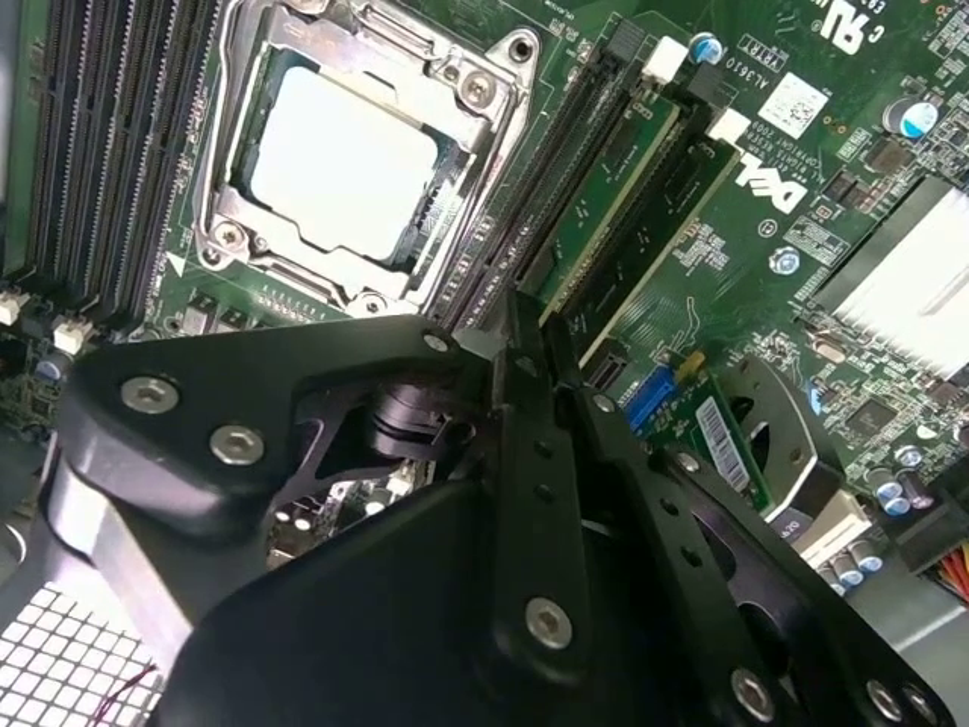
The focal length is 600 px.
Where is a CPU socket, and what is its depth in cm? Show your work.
Pixel: (356, 168)
Edge pixels: (213, 130), (493, 182)
Span in pixels = √((493 - 213)² + (182 - 130)²) = 285 px
Physical span ≈ 7.7 cm
Distance = focal length · physical span / span in pixels = 600 · 7.7 / 285 = 16.2 cm
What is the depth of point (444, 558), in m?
0.074
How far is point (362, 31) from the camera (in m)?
0.144
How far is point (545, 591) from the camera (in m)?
0.067
